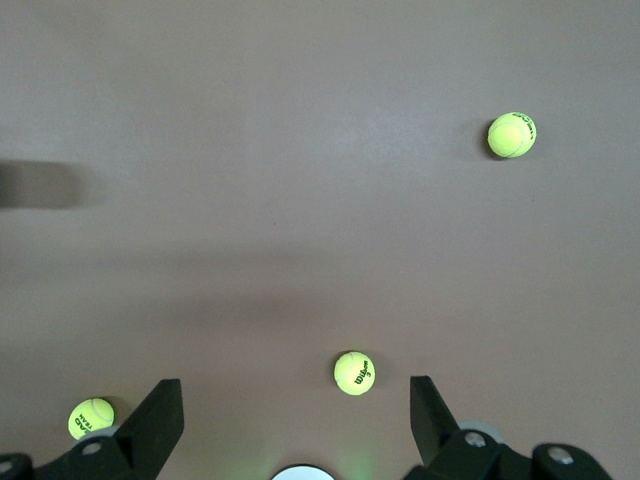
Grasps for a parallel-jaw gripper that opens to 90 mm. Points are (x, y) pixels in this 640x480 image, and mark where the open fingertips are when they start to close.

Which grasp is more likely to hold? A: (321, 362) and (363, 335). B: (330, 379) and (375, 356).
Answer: B

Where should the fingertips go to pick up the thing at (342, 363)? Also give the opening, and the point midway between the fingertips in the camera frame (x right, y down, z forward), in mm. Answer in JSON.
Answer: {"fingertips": [[328, 373], [378, 367]], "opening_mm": 84, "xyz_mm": [52, 215, 644]}

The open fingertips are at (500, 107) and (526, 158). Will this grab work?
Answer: Yes

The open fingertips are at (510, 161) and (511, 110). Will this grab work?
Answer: Yes

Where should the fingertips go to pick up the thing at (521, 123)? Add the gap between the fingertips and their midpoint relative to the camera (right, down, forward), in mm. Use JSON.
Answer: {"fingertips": [[503, 108], [512, 163]], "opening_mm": 85, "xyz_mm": [285, -162, 590]}

